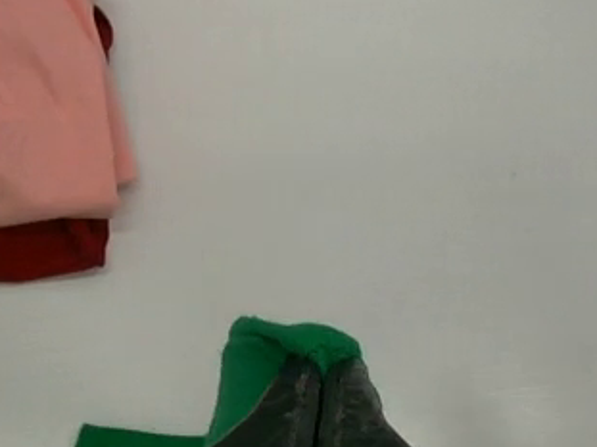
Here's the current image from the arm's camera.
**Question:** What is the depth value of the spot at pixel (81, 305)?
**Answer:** 51.5 cm

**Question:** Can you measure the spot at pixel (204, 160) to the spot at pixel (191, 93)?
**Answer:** 5.9 cm

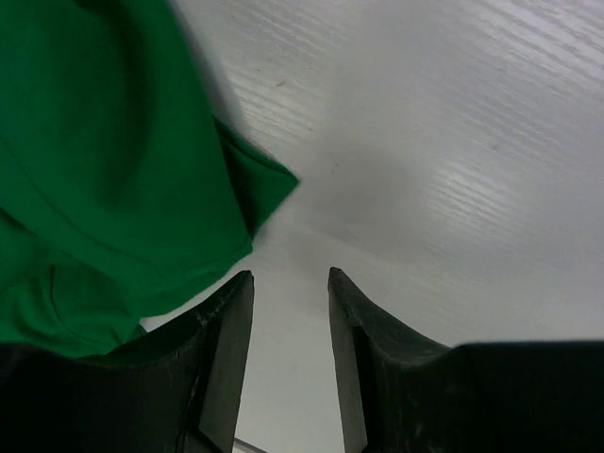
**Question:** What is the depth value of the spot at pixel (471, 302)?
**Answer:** 17.7 cm

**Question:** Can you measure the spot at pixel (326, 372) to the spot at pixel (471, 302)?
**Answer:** 10.2 cm

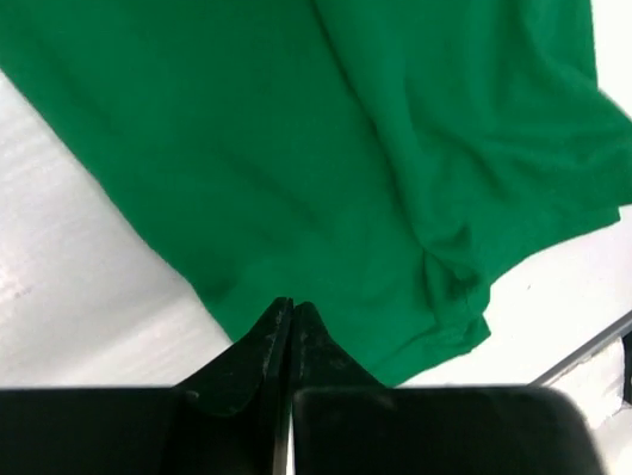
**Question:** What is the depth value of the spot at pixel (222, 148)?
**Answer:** 15.4 cm

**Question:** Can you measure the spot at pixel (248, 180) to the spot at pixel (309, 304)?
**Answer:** 5.1 cm

